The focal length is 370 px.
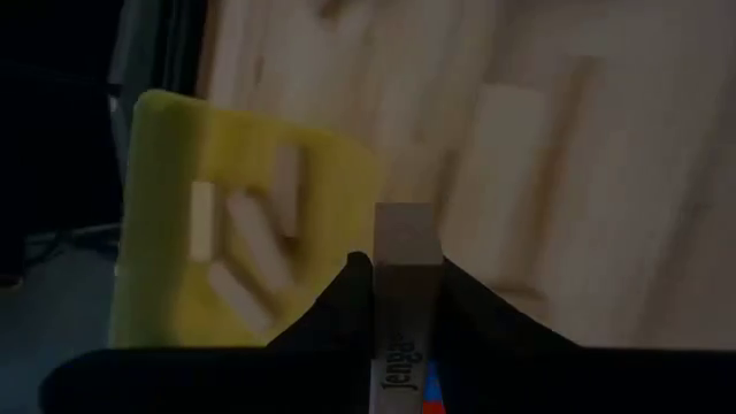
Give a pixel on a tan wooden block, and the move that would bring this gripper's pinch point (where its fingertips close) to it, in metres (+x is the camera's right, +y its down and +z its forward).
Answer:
(405, 244), offset (-0.002, -0.011, -0.022)

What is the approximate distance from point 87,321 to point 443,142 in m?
2.08

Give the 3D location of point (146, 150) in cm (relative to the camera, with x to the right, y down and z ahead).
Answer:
(-17.8, -4.8, 29.4)

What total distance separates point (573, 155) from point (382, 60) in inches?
5.92

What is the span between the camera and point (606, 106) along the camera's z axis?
0.23m

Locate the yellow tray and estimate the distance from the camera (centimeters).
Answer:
(230,230), 32.9 centimeters

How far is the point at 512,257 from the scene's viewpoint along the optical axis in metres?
0.26

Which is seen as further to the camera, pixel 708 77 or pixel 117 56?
pixel 117 56

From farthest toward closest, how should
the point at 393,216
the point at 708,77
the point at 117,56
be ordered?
the point at 117,56 → the point at 708,77 → the point at 393,216

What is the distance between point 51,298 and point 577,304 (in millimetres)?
2314

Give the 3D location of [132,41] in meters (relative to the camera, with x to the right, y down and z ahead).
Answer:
(-0.943, -0.668, 1.461)

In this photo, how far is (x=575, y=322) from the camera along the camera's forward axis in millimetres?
250

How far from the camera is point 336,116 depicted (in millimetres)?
296

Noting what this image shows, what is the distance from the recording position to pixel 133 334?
0.33m

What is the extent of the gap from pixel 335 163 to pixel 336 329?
0.24 meters

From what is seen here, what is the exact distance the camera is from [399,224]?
9.5 centimetres

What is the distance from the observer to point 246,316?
12.94 inches

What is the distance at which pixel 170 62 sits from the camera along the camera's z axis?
1.088 feet

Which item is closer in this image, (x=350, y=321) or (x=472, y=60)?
(x=350, y=321)
